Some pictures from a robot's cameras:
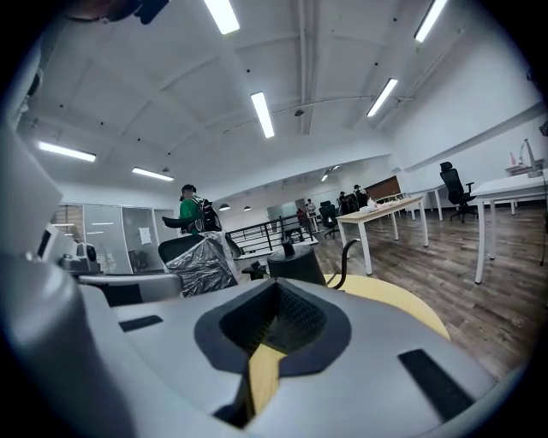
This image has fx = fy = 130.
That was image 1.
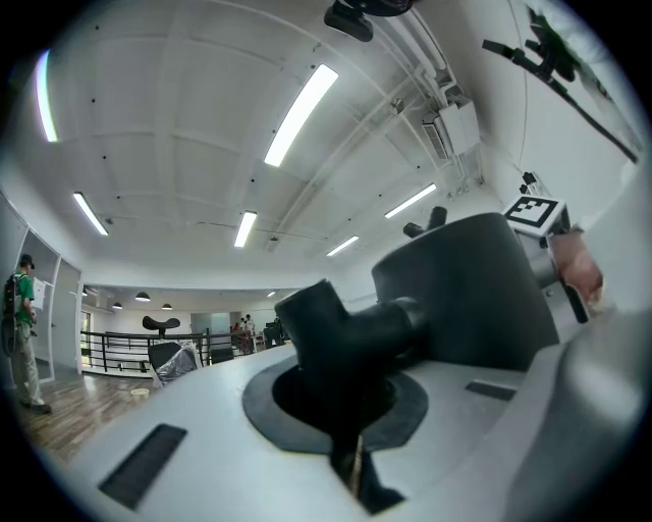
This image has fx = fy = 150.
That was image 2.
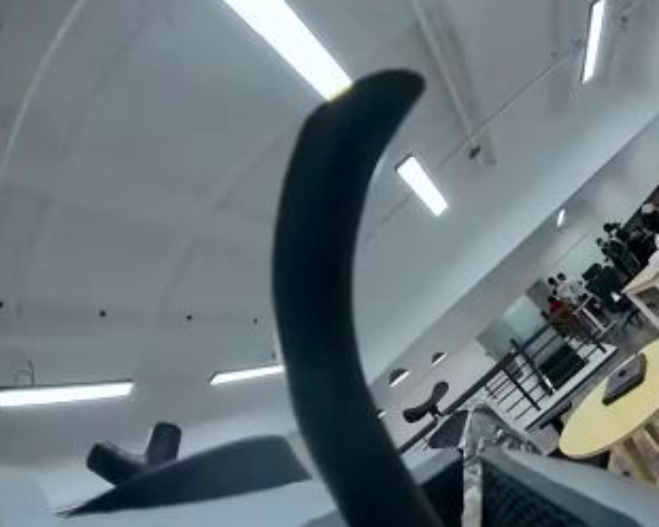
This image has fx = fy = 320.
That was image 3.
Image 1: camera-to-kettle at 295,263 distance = 24 centimeters
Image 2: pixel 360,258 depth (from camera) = 581 centimeters
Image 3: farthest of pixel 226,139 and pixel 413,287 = Pixel 413,287
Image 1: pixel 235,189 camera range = 428 centimeters
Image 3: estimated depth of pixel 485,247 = 460 centimeters
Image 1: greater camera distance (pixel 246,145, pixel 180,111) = Pixel 246,145
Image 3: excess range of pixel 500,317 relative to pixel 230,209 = 162 centimeters
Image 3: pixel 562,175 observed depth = 405 centimeters
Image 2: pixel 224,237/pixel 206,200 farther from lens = Pixel 224,237
